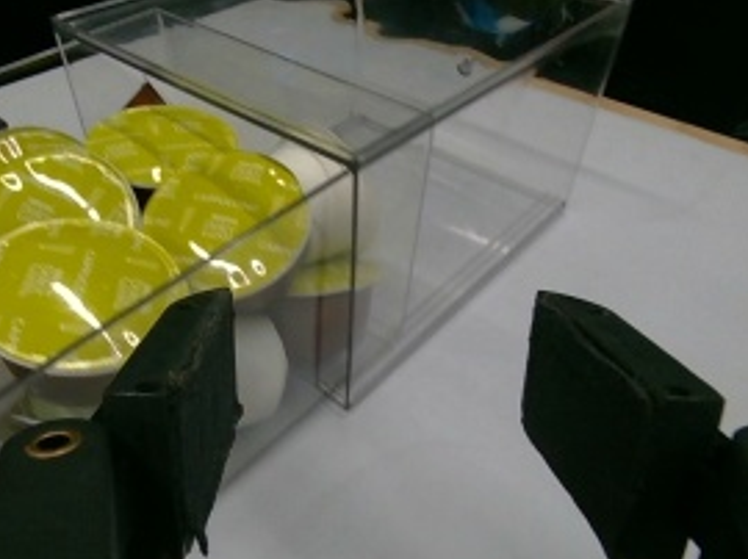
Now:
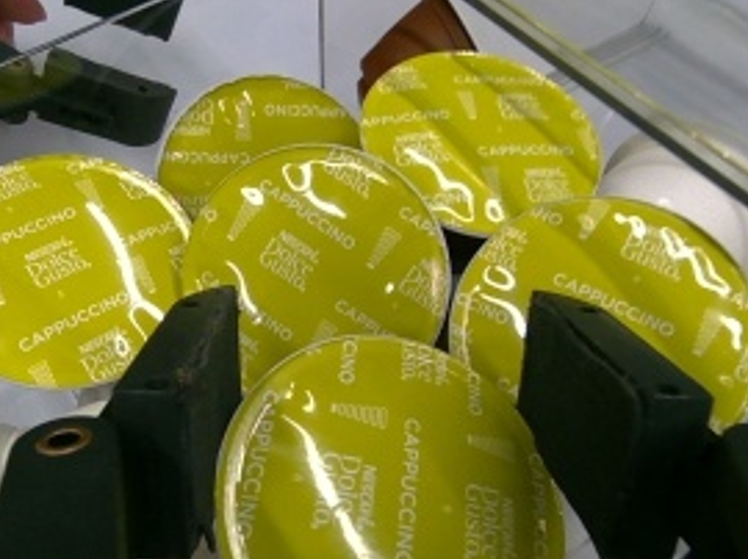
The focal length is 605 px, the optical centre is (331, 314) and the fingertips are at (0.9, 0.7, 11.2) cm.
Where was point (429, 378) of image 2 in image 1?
[108, 234]
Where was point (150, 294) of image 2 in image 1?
out of view
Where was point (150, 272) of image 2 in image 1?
out of view
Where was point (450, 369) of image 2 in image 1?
[124, 231]
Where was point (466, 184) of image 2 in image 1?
[150, 164]
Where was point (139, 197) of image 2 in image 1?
out of view
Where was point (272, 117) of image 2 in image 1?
[32, 150]
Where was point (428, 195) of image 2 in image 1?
[123, 169]
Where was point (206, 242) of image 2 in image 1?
out of view
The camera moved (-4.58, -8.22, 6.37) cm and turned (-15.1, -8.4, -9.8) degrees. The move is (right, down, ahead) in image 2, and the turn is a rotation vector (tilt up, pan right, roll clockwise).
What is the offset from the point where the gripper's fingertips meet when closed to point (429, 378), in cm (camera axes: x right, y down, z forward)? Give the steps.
Same point in image 1: (108, 234)
Lens distortion: small
Corrected for the turn = (108, 234) rotated by (15.1, 8.4, 9.8) degrees = (222, 38)
Parallax in y = 38 - 378 = -340 px
Pixels from centre = 38 - 314 = -276 px
Depth = (focal length * move down - pixels from centre * move ahead) / parallax = (605 * (-8.22) - (-276) * 6.37) / (-340) = (-4973.1 - (-1758.12)) / (-340) = -3214.98 / (-340) = 9.5 cm
Right of the camera = (x - centre x) * depth / focal length = (429 - 331) * 9.5 / 605 = 1.5 cm
Down from the camera = (y - centre y) * depth / focal length = (378 - 314) * 9.5 / 605 = 1.0 cm
From the fingertips = (right, down, depth) - fingertips = (1.5, 1.0, 9.5) - (0.9, 0.7, 11.2) = (0.6, 0.3, -1.7) cm
Between the fingers? yes
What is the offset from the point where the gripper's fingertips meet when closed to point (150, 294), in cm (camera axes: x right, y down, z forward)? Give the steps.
Same point in image 1: out of view, so can't triangulate
Depth by eye: about 12.2 cm
Right of the camera = (x - centre x) * depth / focal length = (150 - 331) * 12.2 / 605 = -3.6 cm
Down from the camera = (y - centre y) * depth / focal length = (294 - 314) * 12.2 / 605 = -0.4 cm
From the fingertips = (right, down, depth) - fingertips = (-3.6, -0.4, 12.2) - (0.9, 0.7, 11.2) = (-4.5, -1.1, 1.0) cm
Between the fingers? maybe
